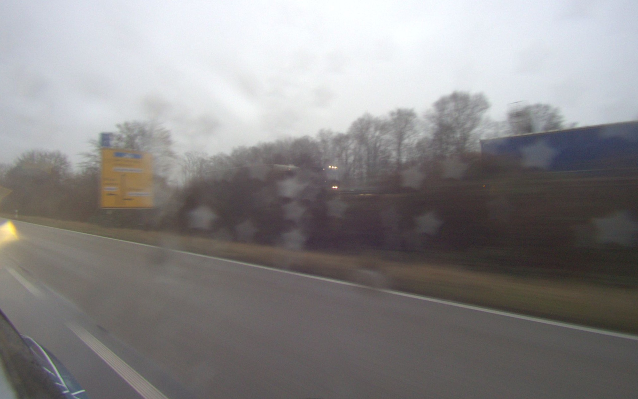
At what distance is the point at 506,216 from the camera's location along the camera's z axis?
932cm

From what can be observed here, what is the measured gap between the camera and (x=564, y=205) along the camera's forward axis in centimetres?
865

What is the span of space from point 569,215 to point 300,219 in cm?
915

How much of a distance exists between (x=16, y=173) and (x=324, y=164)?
74.7 meters

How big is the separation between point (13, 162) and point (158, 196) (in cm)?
6590

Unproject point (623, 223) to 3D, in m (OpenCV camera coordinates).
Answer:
(7.07, 0.56, 7.57)

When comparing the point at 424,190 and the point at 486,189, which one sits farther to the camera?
the point at 424,190

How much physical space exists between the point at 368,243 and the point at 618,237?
6.56m

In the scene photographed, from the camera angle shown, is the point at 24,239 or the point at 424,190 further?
the point at 24,239

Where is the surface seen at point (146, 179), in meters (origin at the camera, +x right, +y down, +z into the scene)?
(-11.50, -1.29, 22.73)

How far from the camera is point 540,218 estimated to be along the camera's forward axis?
8165 millimetres

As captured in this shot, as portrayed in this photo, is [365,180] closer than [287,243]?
Yes

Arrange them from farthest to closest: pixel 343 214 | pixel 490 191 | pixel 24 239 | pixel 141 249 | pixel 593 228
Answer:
pixel 24 239 → pixel 343 214 → pixel 141 249 → pixel 490 191 → pixel 593 228

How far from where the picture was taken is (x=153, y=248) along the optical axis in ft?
36.3

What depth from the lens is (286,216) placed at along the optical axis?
47.5ft

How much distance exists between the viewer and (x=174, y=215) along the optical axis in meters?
22.1

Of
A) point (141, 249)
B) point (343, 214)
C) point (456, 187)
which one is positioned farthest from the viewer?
point (343, 214)

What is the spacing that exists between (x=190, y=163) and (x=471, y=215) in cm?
1955

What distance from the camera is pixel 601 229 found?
752cm

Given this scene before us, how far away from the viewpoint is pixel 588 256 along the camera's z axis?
7.57 meters

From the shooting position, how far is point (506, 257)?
343 inches

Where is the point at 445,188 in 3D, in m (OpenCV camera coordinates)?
(4.15, -0.32, 10.50)

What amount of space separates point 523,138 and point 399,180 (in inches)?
553
